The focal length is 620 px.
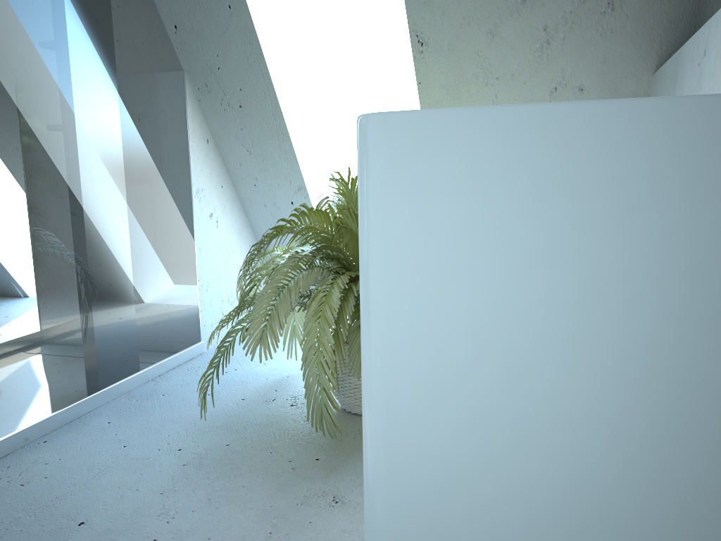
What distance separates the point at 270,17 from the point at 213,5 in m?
0.28

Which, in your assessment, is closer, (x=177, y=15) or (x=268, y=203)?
(x=177, y=15)

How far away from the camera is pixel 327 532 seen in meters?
1.54

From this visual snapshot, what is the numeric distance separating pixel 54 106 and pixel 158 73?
65cm

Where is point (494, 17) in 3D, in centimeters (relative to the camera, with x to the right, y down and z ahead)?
(52, -98, 241)

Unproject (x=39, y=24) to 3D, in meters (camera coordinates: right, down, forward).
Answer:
(-1.08, -0.83, 2.10)

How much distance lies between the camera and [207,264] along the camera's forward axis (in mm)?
3149

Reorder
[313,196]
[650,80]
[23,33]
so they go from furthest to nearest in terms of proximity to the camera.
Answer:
[313,196]
[650,80]
[23,33]

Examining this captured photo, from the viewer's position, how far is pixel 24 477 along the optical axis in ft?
6.11

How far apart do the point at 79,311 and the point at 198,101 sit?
1.23m

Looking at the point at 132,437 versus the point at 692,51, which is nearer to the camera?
the point at 692,51

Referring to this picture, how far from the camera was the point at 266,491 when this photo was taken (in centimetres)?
175

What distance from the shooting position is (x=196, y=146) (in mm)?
3030

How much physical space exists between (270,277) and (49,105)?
989 mm

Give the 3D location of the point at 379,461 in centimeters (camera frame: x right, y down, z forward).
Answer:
(1, 6, 19)

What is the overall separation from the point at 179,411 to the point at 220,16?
5.42ft

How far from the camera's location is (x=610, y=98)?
2.54 meters

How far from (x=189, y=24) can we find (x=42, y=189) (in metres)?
1.06

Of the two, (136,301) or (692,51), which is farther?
(136,301)

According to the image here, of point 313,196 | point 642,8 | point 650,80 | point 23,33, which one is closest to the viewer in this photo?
point 23,33

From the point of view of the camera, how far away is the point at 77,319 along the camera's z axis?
230 cm

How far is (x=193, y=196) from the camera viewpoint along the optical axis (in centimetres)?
301

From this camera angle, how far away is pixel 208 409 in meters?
2.37
